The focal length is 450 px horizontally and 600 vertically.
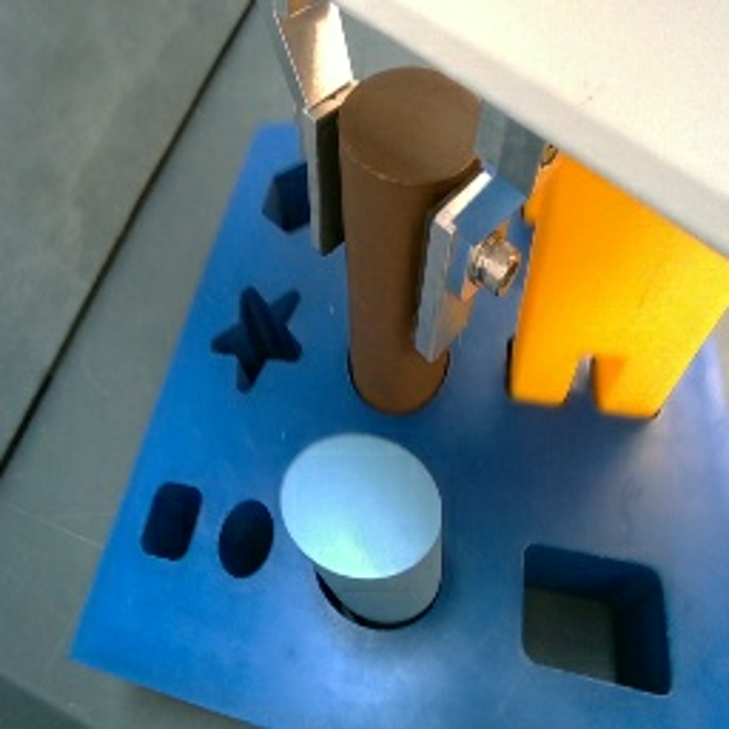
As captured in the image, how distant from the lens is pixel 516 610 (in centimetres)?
14.6

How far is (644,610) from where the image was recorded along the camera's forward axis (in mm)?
155

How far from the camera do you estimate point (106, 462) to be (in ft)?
0.84

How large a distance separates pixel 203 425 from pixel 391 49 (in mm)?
297

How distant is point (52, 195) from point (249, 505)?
243 millimetres

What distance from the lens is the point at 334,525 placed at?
0.380ft

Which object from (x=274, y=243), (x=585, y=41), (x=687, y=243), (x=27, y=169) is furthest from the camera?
(x=27, y=169)

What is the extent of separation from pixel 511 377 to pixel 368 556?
0.307ft

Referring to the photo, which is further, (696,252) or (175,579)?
(175,579)

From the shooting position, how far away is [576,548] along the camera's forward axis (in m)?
0.15

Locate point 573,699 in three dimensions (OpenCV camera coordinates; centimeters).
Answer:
(6.6, 7.5, 13.4)

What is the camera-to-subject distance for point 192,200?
33.6 centimetres

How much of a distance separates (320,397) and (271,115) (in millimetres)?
244

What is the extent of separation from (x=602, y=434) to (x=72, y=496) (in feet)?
0.89

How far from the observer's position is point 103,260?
0.32 m

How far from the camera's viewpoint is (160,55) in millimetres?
367

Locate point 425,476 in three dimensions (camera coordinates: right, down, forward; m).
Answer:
(0.019, 0.022, 0.119)

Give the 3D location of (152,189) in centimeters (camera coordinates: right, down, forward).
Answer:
(-16.1, -10.6, 35.0)

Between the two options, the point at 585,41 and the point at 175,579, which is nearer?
the point at 585,41

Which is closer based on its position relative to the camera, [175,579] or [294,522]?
[294,522]

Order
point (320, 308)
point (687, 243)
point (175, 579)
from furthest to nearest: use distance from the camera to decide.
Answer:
1. point (320, 308)
2. point (175, 579)
3. point (687, 243)

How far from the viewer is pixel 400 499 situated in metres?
0.12

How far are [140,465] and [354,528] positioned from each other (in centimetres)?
12.1
